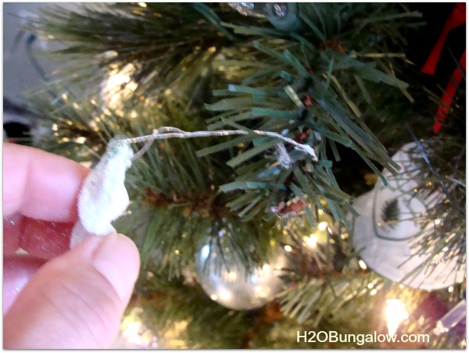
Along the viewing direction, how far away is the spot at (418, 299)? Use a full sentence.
Relative to the camera, the spot at (418, 299) sits at a depth of 13.0 inches.
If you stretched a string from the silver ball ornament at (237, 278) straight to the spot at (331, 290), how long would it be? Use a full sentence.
The Euclidean distance from the silver ball ornament at (237, 278) to the spot at (331, 290) measures 2.1 inches.
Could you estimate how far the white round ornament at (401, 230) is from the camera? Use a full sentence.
As far as I can tell, the white round ornament at (401, 230) is 11.2 inches from the camera.
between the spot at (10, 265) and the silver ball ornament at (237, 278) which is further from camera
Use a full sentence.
Of the spot at (10, 265) and the silver ball ornament at (237, 278), the more remote from the camera is the silver ball ornament at (237, 278).
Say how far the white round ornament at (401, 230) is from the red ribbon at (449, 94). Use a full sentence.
Measured point to point, the white round ornament at (401, 230) and the red ribbon at (449, 94) are 2.8 inches apart.
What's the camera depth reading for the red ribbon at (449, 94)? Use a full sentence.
The depth of the red ribbon at (449, 94) is 10.9 inches.
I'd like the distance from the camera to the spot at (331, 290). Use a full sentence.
The z-distance from the camera to the spot at (331, 290) is 12.8 inches.
